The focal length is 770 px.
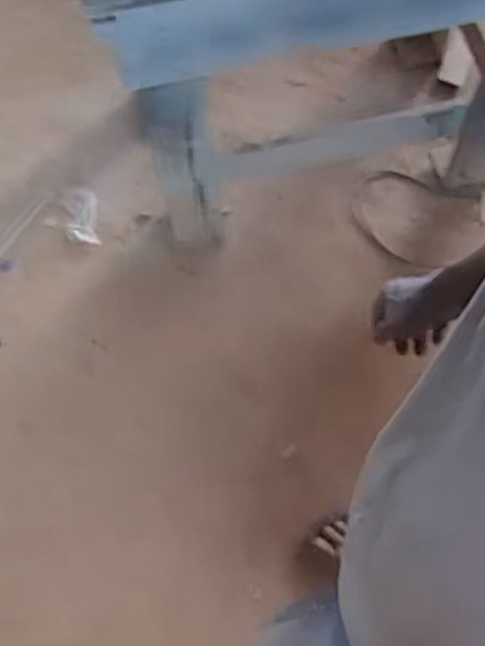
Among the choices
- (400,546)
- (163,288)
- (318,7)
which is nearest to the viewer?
(400,546)

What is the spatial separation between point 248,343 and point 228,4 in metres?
0.744

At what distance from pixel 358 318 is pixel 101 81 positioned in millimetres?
833

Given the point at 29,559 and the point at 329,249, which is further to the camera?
the point at 329,249

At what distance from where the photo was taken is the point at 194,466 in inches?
57.84

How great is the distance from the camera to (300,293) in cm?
162.3

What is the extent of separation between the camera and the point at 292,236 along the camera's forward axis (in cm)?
165.5

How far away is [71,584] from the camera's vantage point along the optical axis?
4.700 ft

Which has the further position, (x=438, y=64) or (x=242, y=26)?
(x=438, y=64)

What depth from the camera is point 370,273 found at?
1.636 meters

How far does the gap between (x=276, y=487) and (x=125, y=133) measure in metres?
0.815

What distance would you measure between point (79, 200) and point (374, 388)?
73.1 centimetres

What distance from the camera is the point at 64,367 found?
5.061 feet

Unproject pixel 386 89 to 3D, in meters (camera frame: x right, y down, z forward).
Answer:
(0.336, -0.544, 1.750)

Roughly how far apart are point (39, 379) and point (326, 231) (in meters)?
0.661

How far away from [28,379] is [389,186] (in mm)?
849

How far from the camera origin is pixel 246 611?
4.604ft

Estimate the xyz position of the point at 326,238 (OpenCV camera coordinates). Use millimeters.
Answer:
(183, -183, 1657)

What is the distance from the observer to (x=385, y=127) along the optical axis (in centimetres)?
142.7

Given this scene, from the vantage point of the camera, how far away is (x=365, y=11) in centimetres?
105.3

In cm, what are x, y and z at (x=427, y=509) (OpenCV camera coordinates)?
(10.3, 10.3, 43.2)

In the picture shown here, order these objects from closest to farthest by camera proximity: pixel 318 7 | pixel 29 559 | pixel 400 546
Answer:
pixel 400 546 < pixel 318 7 < pixel 29 559

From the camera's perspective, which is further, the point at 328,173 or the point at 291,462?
the point at 328,173
